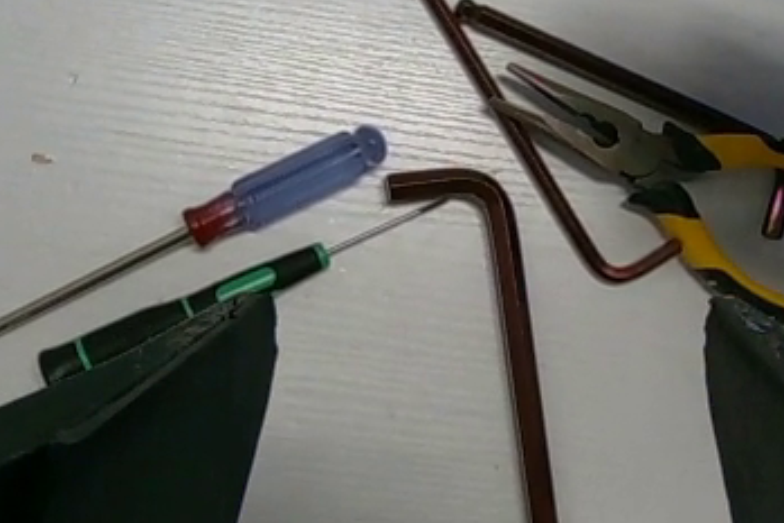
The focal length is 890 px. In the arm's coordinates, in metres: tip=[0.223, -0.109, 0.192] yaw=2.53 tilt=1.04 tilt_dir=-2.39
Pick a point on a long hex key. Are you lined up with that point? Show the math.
Long hex key: pixel (468, 185)
Where the gripper would land if it went straight down: (346, 318)
Gap right in the picture: about 0.042 m
Gap up in the picture: about 0.049 m
Picture right, in the arm's axes = (cos(yaw), sin(yaw)) = (cos(2.53), sin(2.53)) = (-0.819, 0.574)
Picture up, in the arm's axes = (-sin(yaw), cos(yaw)) = (-0.574, -0.819)
Move = gap right * picture right + gap up * picture up = 0.042 * (-0.819, 0.574) + 0.049 * (-0.574, -0.819) = (-0.063, -0.016) m
Goal = tip + move = (0.223, -0.109) + (-0.063, -0.016) = (0.160, -0.125) m
Length of the move = sqrt((-0.063)^2 + (-0.016)^2) = 0.065 m
Lined up (within 0.02 m)? 0.065 >= 0.02, so no
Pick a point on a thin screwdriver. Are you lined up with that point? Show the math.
Thin screwdriver: pixel (326, 164)
Where the gripper would land if it went straight down: (346, 318)
Gap right in the picture: about -0.010 m
Gap up in the picture: about 0.054 m
Picture right, in the arm's axes = (cos(yaw), sin(yaw)) = (cos(2.53), sin(2.53)) = (-0.819, 0.574)
Picture up, in the arm's axes = (-sin(yaw), cos(yaw)) = (-0.574, -0.819)
Move = gap right * picture right + gap up * picture up = -0.010 * (-0.819, 0.574) + 0.054 * (-0.574, -0.819) = (-0.023, -0.050) m
Goal = tip + move = (0.223, -0.109) + (-0.023, -0.050) = (0.200, -0.159) m
Length of the move = sqrt((-0.023)^2 + (-0.050)^2) = 0.055 m
Lined up (within 0.02 m)? 0.055 >= 0.02, so no
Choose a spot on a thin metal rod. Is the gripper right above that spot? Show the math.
Thin metal rod: pixel (7, 322)
Where the gripper would land if it went straight down: (346, 318)
Gap right in the picture: about -0.112 m
Gap up in the picture: about -0.003 m
Picture right, in the arm's axes = (cos(yaw), sin(yaw)) = (cos(2.53), sin(2.53)) = (-0.819, 0.574)
Picture up, in the arm's axes = (-sin(yaw), cos(yaw)) = (-0.574, -0.819)
Move = gap right * picture right + gap up * picture up = -0.112 * (-0.819, 0.574) + (-0.003) * (-0.574, -0.819) = (0.093, -0.062) m
Goal = tip + move = (0.223, -0.109) + (0.093, -0.062) = (0.316, -0.171) m
Length of the move = sqrt(0.093^2 + (-0.062)^2) = 0.112 m
Lined up (within 0.02 m)? 0.112 >= 0.02, so no
